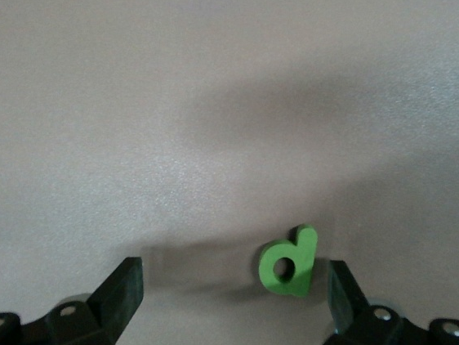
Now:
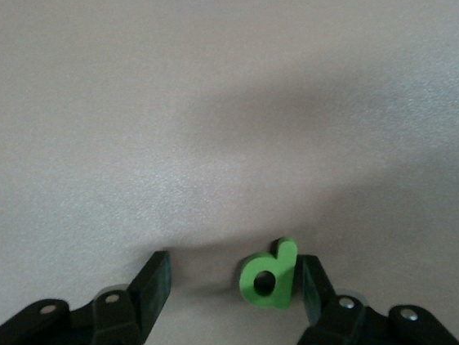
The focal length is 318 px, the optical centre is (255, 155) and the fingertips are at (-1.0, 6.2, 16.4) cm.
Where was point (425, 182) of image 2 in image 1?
[445, 170]
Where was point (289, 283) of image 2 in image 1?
[309, 269]
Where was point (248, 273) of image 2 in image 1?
[267, 260]
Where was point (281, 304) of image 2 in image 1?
[300, 291]
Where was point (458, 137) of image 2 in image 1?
out of view
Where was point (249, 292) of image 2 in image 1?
[268, 278]
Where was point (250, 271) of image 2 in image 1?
[269, 257]
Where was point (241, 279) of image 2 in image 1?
[260, 265]
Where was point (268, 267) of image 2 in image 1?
[287, 254]
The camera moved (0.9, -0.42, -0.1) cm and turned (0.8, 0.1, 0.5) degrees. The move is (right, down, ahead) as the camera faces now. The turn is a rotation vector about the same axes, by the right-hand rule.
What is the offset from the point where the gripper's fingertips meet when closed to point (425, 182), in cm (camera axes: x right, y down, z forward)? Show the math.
Match in image 1: (445, 170)
Lens distortion: small
With the camera's turn undone = (445, 170) rotated by (-0.8, -0.1, -0.5) degrees = (445, 173)
Parallax in x = 445 − 425 = 20 px
Pixels from centre = 445 − 255 = 190 px
Depth = (focal length × move right − pixels from centre × move ahead) / parallax = (318 × 0.9 − 190 × (-0.1)) / 20 = (286.2 − (-19)) / 20 = 305.2 / 20 = 15.3 cm
Right of the camera = (x − centre x) × depth / focal length = (425 − 255) × 15.3 / 318 = 8.2 cm
Down from the camera = (y − centre y) × depth / focal length = (182 − 155) × 15.3 / 318 = 1.3 cm
From the fingertips = (right, down, depth) − fingertips = (8.2, 1.3, 15.3) − (-1.0, 6.2, 16.4) = (9.2, -4.9, -1.1) cm
Would the fingertips close on that exact spot? no
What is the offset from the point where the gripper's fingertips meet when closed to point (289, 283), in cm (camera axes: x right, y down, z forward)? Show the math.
Match in image 1: (309, 269)
Lens distortion: small
With the camera's turn undone = (309, 269) rotated by (-0.8, -0.1, -0.5) degrees = (310, 274)
Parallax in x = 310 − 289 = 21 px
Pixels from centre = 310 − 255 = 55 px
Depth = (focal length × move right − pixels from centre × move ahead) / parallax = (318 × 0.9 − 55 × (-0.1)) / 21 = (286.2 − (-5.5)) / 21 = 291.7 / 21 = 13.9 cm
Right of the camera = (x − centre x) × depth / focal length = (289 − 255) × 13.9 / 318 = 1.5 cm
Down from the camera = (y − centre y) × depth / focal length = (283 − 155) × 13.9 / 318 = 5.6 cm
From the fingertips = (right, down, depth) − fingertips = (1.5, 5.6, 13.9) − (-1.0, 6.2, 16.4) = (2.5, -0.6, -2.5) cm
Would the fingertips close on that exact spot? maybe
